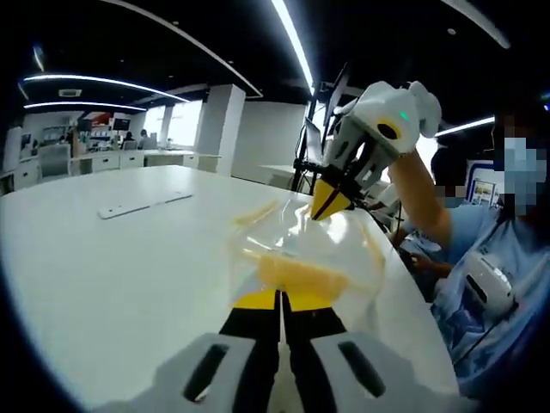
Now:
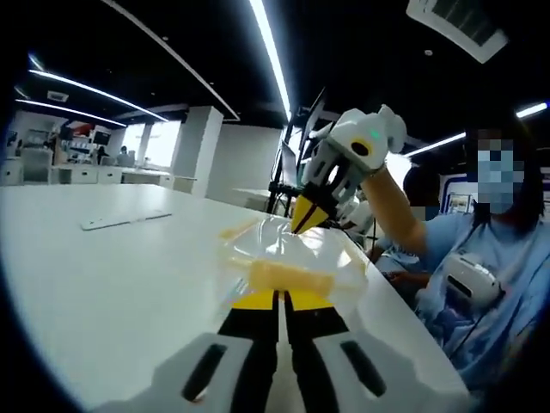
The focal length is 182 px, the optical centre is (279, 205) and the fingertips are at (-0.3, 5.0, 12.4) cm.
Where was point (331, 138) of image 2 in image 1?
[355, 116]
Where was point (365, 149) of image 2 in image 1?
[393, 132]
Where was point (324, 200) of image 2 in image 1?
[346, 185]
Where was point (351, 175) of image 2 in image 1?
[378, 157]
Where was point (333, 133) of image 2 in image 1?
[356, 111]
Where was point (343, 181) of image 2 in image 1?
[368, 164]
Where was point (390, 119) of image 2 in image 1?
[422, 97]
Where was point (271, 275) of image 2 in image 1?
[282, 270]
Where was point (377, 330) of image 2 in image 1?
[390, 328]
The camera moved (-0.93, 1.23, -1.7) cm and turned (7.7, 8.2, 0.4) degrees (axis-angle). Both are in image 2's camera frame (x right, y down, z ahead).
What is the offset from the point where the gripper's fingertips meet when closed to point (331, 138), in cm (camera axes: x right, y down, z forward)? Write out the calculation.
Same point in image 1: (355, 116)
Lens distortion: too large to triangulate
Estimated depth ≈ 21.6 cm
Right of the camera ≈ 6.6 cm
Down from the camera ≈ -8.6 cm
Offset = (right, down, depth) − fingertips = (6.6, -8.6, 21.6) − (-0.3, 5.0, 12.4) = (6.9, -13.6, 9.2) cm
Between the fingers? no
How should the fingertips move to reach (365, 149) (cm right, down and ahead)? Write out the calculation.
Same point in image 1: (393, 132)
Lens distortion: too large to triangulate
Estimated depth ≈ 19.1 cm
Right of the camera ≈ 10.2 cm
Down from the camera ≈ -6.7 cm
Offset = (right, down, depth) − fingertips = (10.2, -6.7, 19.1) − (-0.3, 5.0, 12.4) = (10.5, -11.7, 6.7) cm
Between the fingers? no
